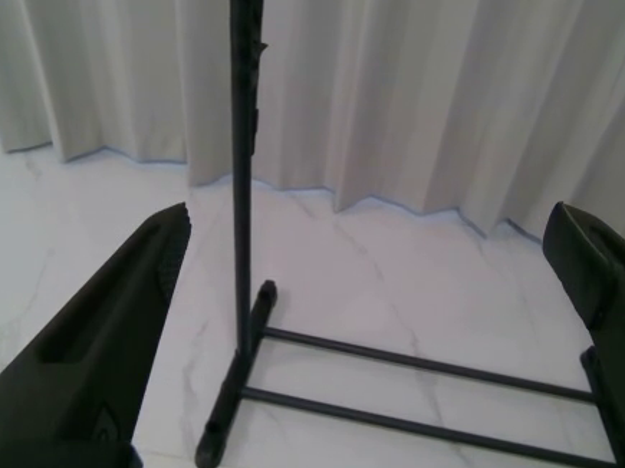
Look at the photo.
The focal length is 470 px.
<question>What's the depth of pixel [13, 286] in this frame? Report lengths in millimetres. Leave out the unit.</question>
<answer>980</answer>
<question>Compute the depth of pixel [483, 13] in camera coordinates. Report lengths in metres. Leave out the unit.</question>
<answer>1.011</answer>
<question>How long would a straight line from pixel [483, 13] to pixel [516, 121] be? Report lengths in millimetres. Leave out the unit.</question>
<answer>273</answer>
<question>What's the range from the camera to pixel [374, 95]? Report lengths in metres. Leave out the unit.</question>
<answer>1.161</answer>
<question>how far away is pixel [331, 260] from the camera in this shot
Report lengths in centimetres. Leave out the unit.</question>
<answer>114.4</answer>
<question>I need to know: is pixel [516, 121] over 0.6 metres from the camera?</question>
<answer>Yes.</answer>
